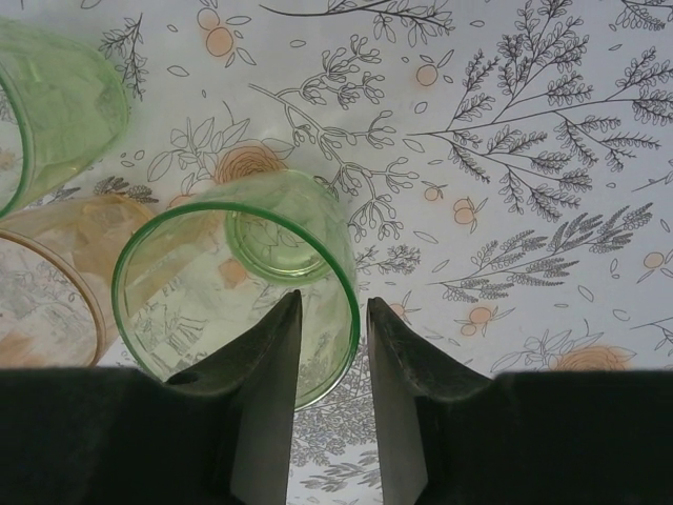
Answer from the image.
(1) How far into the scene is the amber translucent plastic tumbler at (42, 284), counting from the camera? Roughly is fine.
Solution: ~0.25 m
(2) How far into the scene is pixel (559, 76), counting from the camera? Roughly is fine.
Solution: ~0.18 m
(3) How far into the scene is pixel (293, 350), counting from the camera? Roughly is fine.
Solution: ~0.12 m
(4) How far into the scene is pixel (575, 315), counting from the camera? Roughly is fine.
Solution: ~0.23 m
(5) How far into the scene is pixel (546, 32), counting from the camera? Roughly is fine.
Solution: ~0.17 m
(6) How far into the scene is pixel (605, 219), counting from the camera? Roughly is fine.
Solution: ~0.20 m
